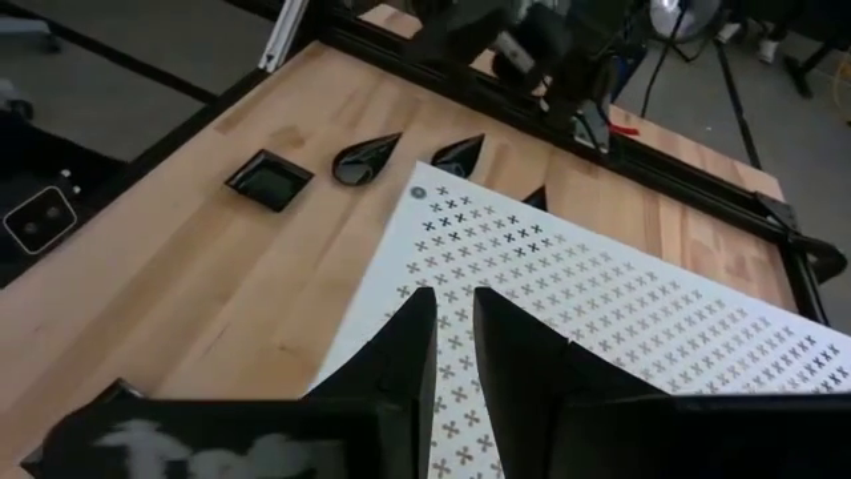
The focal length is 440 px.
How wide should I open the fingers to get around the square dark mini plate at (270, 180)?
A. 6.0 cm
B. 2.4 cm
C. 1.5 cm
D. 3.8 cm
A.

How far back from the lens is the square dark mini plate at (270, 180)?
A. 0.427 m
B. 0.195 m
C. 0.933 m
A.

